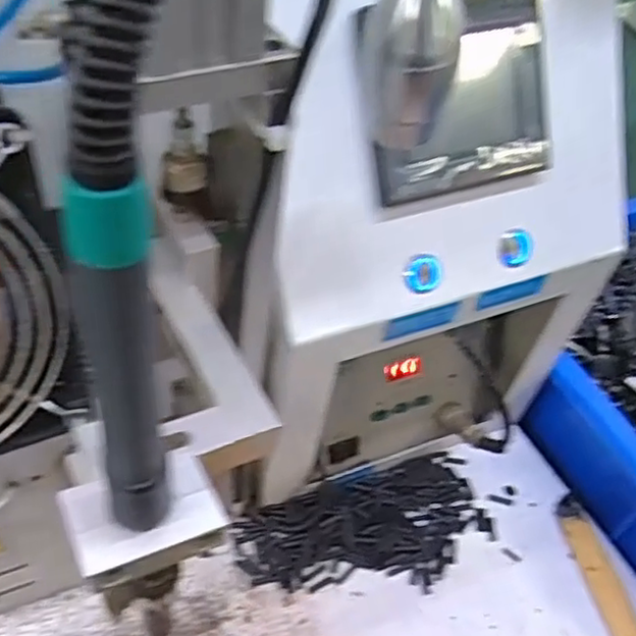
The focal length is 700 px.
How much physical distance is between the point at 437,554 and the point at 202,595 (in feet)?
0.453

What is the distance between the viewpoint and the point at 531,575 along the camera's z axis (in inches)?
15.74

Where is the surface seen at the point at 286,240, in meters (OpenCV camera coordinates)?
(-0.013, -0.031, 0.292)

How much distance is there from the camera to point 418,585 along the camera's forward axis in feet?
1.261

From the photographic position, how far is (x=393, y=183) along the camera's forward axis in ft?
1.011

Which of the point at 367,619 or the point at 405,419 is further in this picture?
the point at 405,419

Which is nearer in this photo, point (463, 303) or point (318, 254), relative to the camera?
point (318, 254)

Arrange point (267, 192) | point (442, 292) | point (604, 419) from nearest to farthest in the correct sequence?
point (267, 192), point (442, 292), point (604, 419)

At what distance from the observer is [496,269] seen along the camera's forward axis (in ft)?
1.124

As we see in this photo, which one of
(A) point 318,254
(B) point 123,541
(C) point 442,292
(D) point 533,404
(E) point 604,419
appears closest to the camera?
(B) point 123,541

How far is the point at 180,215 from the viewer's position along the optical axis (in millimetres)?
258

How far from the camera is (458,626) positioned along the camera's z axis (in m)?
0.371

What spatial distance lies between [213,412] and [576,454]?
11.70 inches

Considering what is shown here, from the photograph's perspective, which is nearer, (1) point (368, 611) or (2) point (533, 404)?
(1) point (368, 611)

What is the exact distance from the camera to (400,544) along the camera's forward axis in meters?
0.396

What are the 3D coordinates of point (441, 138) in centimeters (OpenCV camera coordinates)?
(5.1, -7.4, 31.3)

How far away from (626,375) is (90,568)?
1.248 feet

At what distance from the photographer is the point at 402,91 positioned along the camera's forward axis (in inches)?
9.14

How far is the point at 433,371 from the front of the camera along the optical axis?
1.393ft

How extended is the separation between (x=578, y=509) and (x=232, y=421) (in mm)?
303

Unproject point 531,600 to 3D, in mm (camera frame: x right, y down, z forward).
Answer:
(121, 160, 390)

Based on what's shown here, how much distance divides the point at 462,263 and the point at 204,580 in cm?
21.4

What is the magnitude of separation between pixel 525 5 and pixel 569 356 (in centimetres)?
21.1
